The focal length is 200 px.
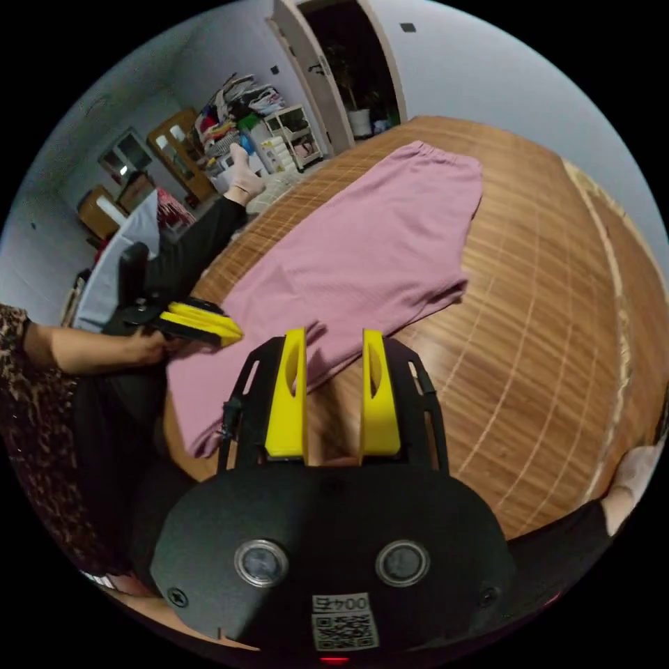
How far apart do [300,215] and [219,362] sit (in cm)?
37.5

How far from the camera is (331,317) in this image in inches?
10.82

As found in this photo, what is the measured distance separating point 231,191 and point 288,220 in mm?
451

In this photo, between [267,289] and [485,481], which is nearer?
[485,481]

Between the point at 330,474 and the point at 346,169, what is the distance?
68.6cm

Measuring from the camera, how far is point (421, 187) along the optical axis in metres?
0.310

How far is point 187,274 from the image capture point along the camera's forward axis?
1.473 ft

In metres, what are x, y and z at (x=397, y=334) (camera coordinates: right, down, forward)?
(0.080, -0.006, 0.249)

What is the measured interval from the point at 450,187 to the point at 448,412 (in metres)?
0.431

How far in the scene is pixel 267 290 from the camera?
32.8 cm

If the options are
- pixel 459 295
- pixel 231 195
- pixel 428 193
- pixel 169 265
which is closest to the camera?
pixel 459 295

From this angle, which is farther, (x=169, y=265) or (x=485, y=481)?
(x=169, y=265)

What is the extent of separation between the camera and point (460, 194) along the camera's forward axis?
0.922ft

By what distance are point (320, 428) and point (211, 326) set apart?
0.233 m

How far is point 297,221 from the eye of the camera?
40.8cm

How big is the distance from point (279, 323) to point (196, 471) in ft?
1.127

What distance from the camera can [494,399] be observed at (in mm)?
181

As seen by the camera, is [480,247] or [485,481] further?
[480,247]

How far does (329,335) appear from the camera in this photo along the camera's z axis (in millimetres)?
266

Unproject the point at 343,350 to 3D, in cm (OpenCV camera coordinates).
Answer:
(1.0, 1.4, 25.4)

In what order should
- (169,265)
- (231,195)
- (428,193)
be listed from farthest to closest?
(231,195) > (169,265) > (428,193)

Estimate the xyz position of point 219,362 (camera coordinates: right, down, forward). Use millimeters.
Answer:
(-205, 40, 305)

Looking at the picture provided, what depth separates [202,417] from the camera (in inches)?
10.28
